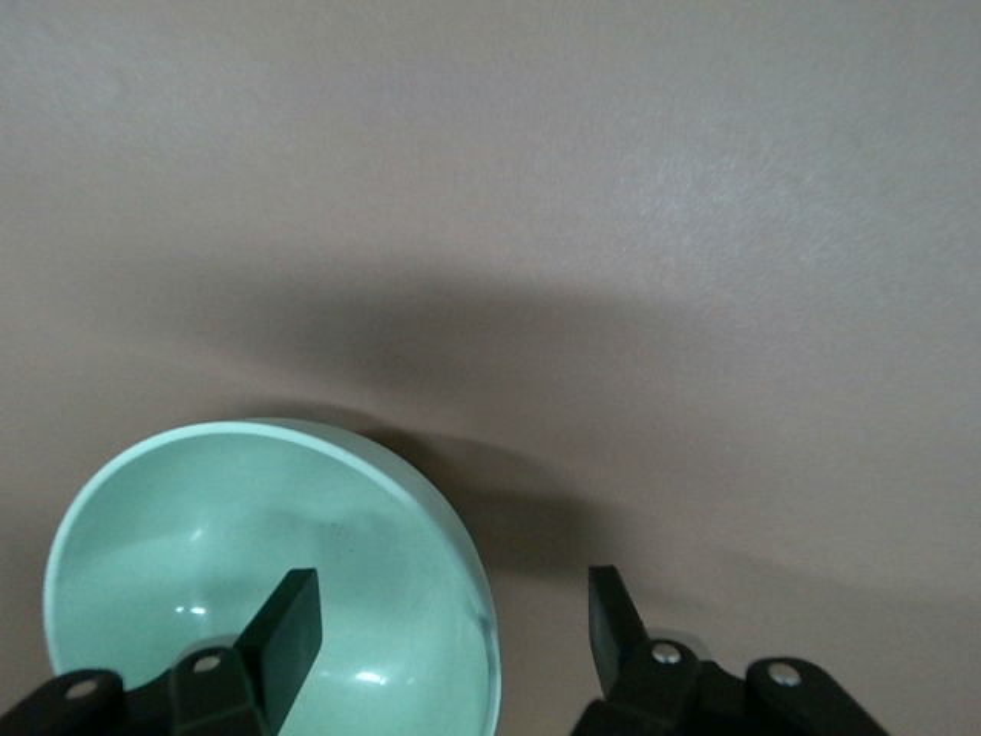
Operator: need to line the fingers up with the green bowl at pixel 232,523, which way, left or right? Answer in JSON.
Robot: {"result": "left"}
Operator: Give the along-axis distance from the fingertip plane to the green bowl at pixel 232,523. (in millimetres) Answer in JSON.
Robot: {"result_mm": 43}
